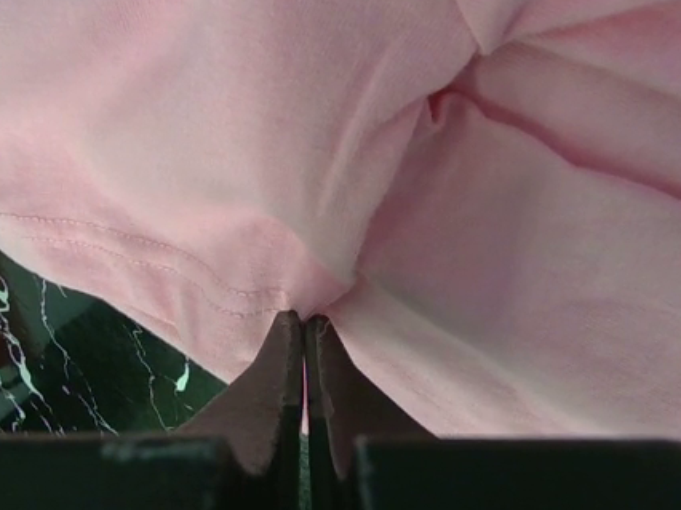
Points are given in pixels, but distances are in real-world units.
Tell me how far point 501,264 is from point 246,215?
0.178 feet

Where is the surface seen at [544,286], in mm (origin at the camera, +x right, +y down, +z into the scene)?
(38, 6, 119)

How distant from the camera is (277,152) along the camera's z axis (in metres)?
0.117

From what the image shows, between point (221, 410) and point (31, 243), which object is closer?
point (221, 410)

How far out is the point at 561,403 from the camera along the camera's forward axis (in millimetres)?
129

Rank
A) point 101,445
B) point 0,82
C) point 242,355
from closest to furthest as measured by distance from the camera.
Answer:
point 101,445
point 0,82
point 242,355

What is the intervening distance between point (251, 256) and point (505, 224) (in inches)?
2.31

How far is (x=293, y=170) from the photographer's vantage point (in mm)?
119

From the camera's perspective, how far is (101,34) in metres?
0.120

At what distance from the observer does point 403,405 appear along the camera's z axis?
157 millimetres

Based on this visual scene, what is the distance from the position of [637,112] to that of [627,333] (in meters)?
0.041

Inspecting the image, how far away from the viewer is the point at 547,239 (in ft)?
0.377

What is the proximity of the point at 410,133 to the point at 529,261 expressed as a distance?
3.3 cm

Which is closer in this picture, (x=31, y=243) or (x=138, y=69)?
(x=138, y=69)

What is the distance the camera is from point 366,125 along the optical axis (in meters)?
0.110

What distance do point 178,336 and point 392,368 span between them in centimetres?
6.4

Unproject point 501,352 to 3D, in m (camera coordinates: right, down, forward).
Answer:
(0.033, 0.020, 0.130)

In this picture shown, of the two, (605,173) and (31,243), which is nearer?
(605,173)

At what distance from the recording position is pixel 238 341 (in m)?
0.163

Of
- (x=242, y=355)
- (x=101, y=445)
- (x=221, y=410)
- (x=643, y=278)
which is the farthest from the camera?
(x=242, y=355)

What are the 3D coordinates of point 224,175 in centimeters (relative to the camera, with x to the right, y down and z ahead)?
(-2.4, -1.7, 12.9)

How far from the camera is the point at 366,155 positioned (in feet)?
0.374
